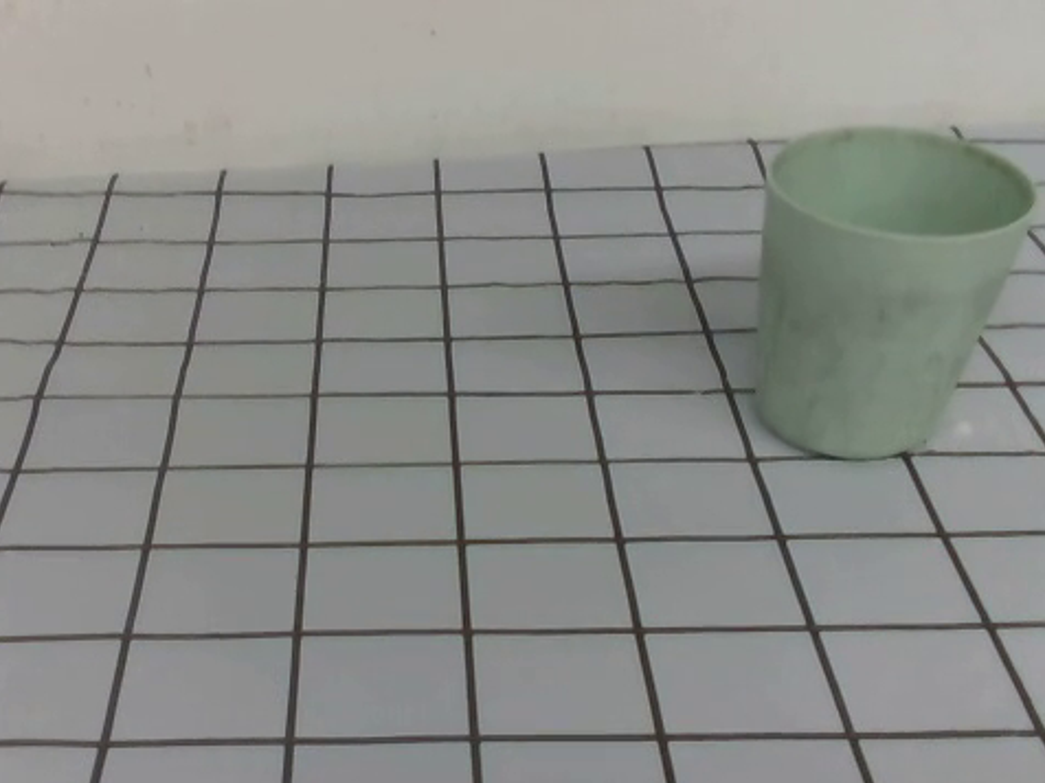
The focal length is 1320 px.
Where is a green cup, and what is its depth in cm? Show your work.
Pixel: (888, 286)
Edge pixels: (877, 460), (905, 130)
Size in pixels = √((905 - 877)² + (460 - 130)²) = 331 px
True size ≈ 9.9 cm
Depth = focal length × true size / size in pixels = 1320 × 9.9 / 331 = 39.5 cm
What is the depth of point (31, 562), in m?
0.376
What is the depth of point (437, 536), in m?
0.384
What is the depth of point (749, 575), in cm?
37.2
